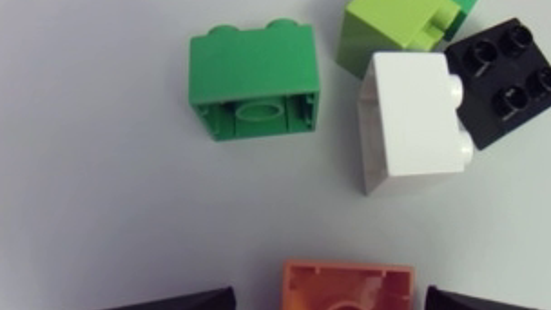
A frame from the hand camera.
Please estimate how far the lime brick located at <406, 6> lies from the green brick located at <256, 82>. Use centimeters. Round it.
5 centimeters

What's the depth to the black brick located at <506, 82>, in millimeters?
116 millimeters

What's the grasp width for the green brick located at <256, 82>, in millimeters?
31 millimeters

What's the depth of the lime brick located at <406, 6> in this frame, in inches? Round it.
4 inches

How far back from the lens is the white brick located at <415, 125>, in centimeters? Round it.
10 centimeters

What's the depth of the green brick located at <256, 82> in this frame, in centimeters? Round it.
9 centimeters

